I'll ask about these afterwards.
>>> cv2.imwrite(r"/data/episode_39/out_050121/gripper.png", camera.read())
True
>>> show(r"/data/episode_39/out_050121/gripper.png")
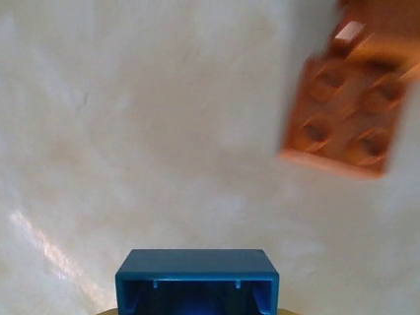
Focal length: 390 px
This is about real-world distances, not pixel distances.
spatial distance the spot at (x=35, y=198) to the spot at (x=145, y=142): 48 mm.
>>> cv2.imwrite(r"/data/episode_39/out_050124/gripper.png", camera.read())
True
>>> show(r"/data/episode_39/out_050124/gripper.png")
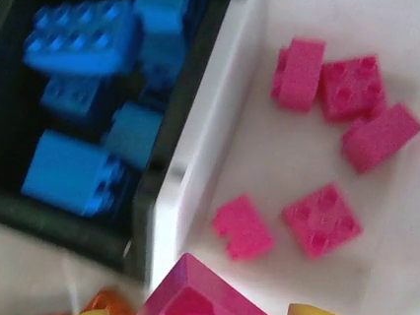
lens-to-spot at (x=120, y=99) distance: 239 mm.
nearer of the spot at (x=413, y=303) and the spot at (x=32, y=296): The spot at (x=413, y=303).
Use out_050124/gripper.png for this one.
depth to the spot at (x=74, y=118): 231 mm.
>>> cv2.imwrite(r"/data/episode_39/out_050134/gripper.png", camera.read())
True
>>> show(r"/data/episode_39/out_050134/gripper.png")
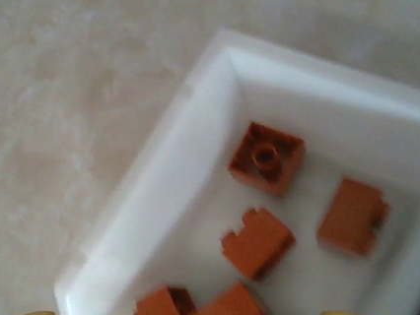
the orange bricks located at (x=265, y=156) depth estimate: 218 mm.
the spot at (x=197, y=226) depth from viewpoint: 228 mm.
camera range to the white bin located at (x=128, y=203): 167 mm.
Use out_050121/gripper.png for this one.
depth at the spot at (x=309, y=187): 138 mm.
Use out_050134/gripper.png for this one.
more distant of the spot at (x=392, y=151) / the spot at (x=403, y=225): The spot at (x=403, y=225).
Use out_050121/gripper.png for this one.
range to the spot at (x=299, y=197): 138 mm.
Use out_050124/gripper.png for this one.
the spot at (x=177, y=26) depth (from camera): 184 mm.
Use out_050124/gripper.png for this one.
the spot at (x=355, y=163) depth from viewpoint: 230 mm.
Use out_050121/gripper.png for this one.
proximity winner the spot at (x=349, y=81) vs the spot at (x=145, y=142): The spot at (x=349, y=81).
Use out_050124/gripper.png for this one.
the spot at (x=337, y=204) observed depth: 208 mm.
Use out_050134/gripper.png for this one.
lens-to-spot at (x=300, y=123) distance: 199 mm.
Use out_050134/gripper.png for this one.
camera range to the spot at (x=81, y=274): 160 mm.
